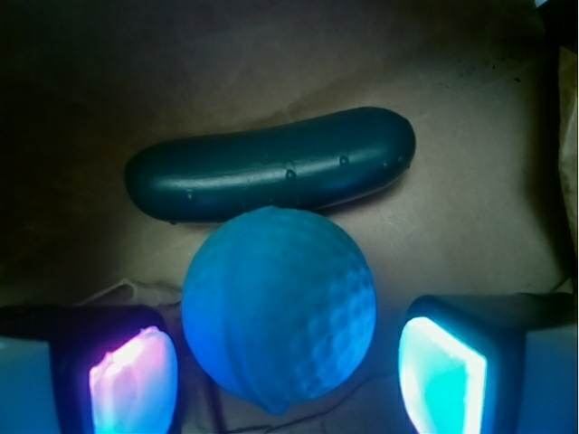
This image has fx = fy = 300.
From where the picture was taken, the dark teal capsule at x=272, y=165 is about 7.2 cm away.
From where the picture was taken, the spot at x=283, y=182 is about 7.2 cm away.
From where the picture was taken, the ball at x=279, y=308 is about 5.8 cm away.
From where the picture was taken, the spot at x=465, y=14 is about 8.3 cm away.
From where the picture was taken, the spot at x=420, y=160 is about 8.6 cm away.
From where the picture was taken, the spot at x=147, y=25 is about 6.4 cm away.
